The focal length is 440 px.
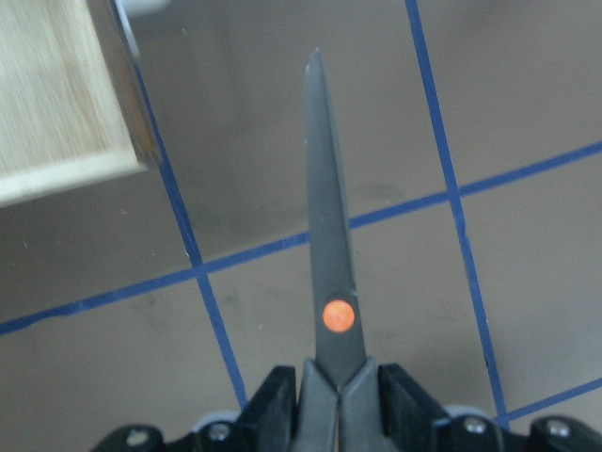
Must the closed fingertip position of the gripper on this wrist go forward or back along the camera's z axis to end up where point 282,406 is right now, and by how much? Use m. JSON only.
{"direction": "back", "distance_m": 0.042}

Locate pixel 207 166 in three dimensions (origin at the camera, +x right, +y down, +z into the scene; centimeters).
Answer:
(-8.1, -5.1, 37.2)

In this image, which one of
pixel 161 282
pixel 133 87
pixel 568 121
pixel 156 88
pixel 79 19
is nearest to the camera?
pixel 133 87

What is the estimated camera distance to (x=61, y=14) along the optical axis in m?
0.241

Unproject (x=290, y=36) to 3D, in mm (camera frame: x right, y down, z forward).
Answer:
(-11, -158, 365)

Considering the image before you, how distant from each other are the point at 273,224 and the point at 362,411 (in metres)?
0.272

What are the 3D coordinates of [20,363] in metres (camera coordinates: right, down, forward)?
(-0.243, 0.118, 0.374)

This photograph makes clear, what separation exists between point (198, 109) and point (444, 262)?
0.858 ft

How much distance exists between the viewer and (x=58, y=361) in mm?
378

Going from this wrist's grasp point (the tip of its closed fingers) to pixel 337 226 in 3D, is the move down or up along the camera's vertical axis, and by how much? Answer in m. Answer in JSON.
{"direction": "up", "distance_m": 0.058}

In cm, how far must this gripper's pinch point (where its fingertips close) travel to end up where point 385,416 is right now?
3.8

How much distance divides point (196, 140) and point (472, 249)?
0.892 ft

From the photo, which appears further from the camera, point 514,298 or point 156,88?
point 514,298

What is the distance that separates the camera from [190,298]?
386mm

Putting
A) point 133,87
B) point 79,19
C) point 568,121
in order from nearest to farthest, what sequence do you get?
point 133,87 < point 79,19 < point 568,121

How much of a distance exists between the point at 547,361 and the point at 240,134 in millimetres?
379

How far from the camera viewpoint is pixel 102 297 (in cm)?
37.6

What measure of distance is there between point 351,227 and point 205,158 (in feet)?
0.464

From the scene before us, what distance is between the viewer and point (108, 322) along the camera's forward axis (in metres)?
0.379

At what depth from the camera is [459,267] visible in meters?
0.416

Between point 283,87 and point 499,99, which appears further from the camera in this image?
point 499,99

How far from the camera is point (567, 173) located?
0.417 metres

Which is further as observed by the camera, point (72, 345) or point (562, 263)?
point (562, 263)

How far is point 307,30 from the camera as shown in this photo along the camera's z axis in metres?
0.366

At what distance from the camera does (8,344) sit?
1.215 ft

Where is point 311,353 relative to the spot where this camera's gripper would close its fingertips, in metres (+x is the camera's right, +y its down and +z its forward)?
(-0.003, 0.061, 0.249)

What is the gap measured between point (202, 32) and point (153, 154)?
7.82 inches
